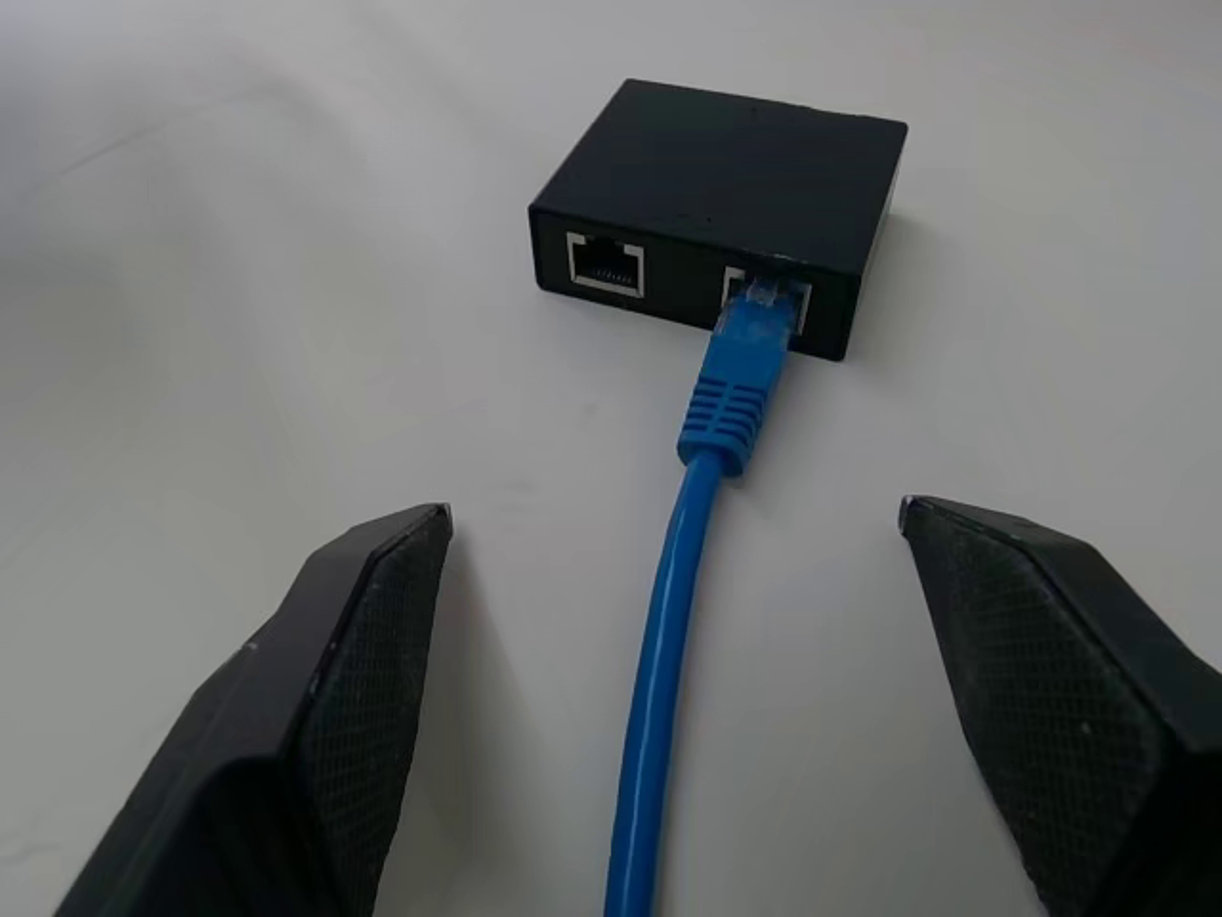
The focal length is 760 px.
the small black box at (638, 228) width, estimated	5.8 cm
